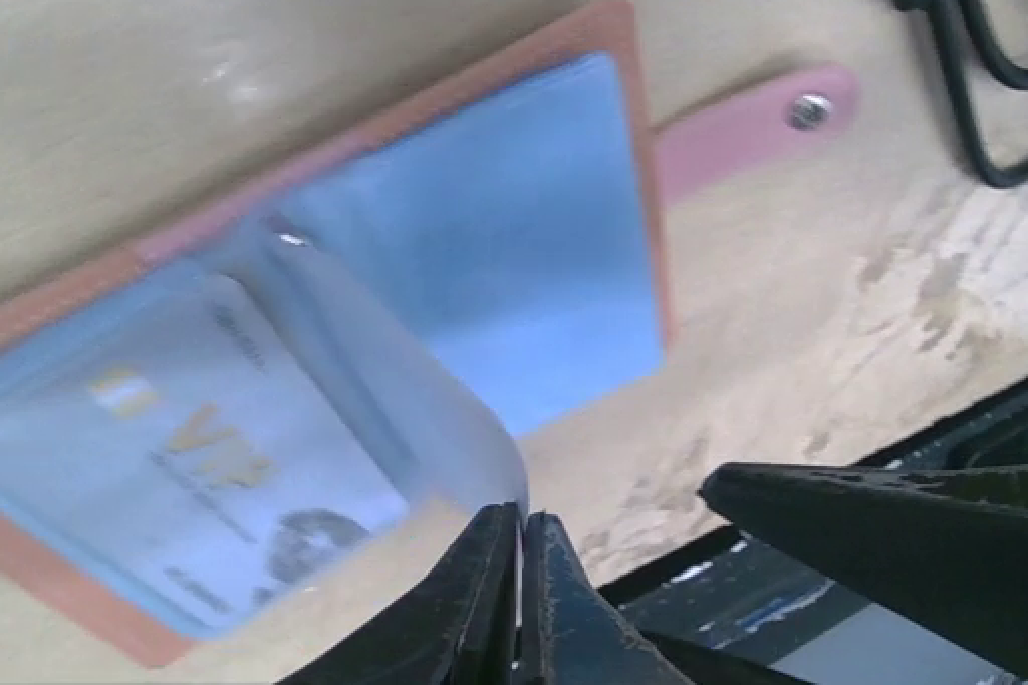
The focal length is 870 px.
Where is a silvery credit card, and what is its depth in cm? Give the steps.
Location: (173, 454)
Endpoints: (56, 546), (311, 382)
Size in pixels = √((311 - 56)² + (546 - 382)²) = 303 px
Physical size ≈ 6.0 cm
Distance from the camera = focal length × physical size / size in pixels = 870 × 6.0 / 303 = 17.2 cm
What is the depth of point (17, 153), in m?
0.13
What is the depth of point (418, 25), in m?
0.15
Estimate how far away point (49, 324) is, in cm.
14.9
